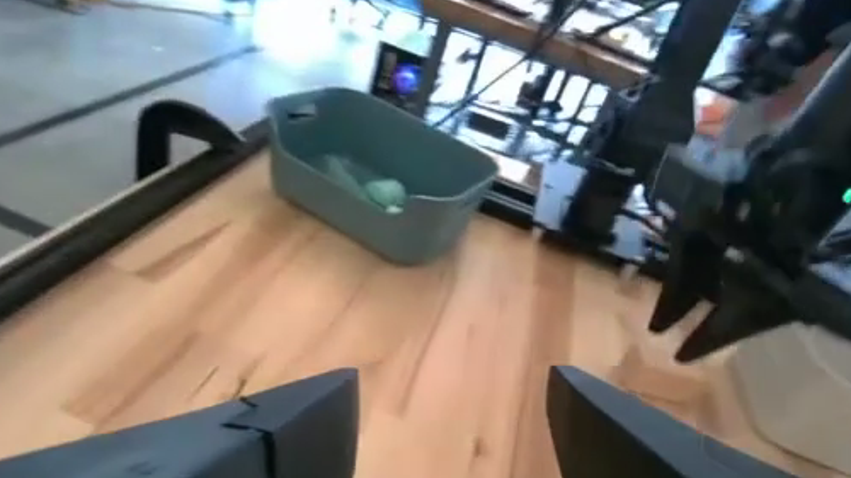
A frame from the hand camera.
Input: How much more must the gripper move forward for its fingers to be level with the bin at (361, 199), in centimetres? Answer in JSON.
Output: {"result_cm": 37.6}
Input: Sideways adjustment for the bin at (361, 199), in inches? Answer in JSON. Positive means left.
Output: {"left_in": 1.8}
